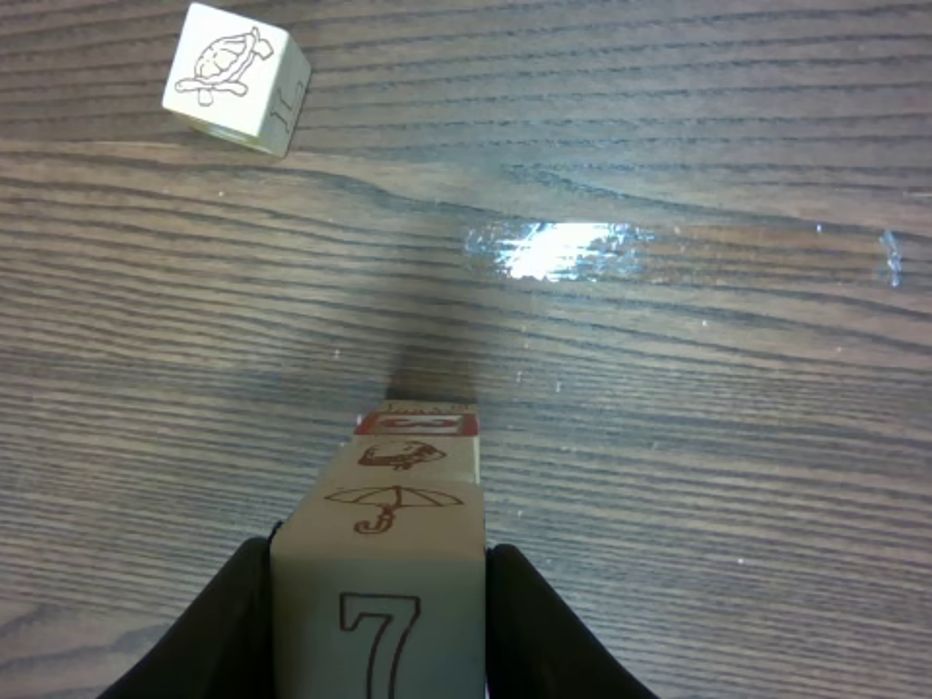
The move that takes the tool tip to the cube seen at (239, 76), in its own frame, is 4.6 centimetres to the left, 6.7 centimetres up and 11.9 centimetres forward.
